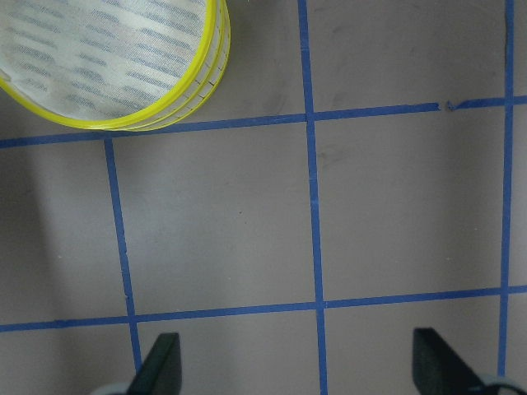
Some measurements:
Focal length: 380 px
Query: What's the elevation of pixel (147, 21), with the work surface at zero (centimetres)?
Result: 8.4
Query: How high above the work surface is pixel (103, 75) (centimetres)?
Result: 8.4
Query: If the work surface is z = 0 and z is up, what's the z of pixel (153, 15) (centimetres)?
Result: 8.5
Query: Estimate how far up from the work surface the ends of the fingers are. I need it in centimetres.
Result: 31.5
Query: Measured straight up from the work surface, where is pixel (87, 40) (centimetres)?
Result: 8.4
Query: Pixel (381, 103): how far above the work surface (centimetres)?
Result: 0.0
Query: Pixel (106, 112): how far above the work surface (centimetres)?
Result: 8.7
